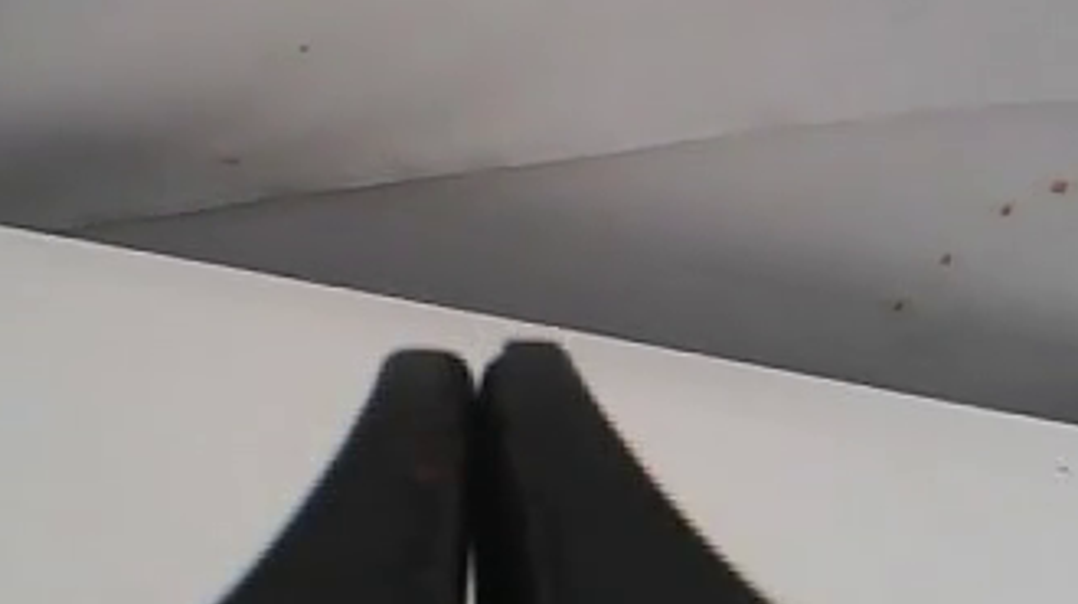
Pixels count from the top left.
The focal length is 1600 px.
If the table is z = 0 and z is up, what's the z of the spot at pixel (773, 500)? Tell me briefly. It's 0 centimeters up.
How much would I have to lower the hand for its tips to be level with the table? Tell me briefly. The tips are 31 centimeters up.
